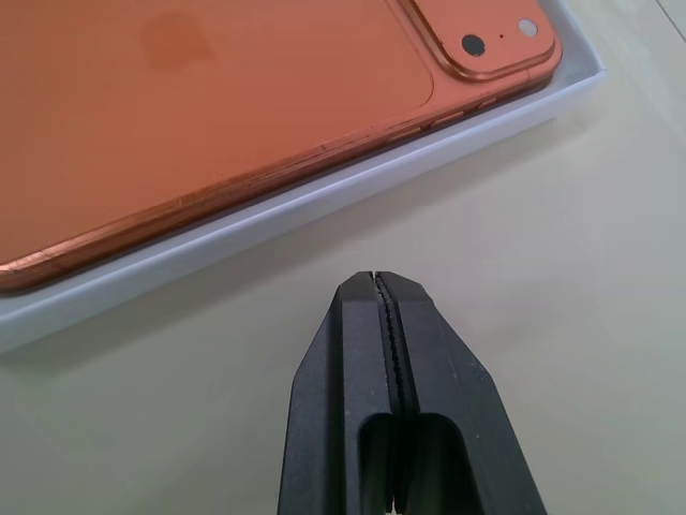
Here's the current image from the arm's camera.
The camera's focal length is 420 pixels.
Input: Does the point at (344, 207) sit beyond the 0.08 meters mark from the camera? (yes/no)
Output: Yes
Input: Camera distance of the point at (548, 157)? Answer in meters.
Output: The range from the camera to the point at (548, 157) is 0.13 meters.
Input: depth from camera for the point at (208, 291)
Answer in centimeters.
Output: From where the picture was taken, the point at (208, 291) is about 10 centimeters away.
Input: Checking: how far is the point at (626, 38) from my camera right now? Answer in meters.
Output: From the viewpoint of this photo, the point at (626, 38) is 0.15 meters away.
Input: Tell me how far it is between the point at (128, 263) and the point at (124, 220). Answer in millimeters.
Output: The distance of the point at (128, 263) from the point at (124, 220) is about 9 millimeters.
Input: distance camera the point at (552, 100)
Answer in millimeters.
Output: The point at (552, 100) sits 125 millimeters from the camera.
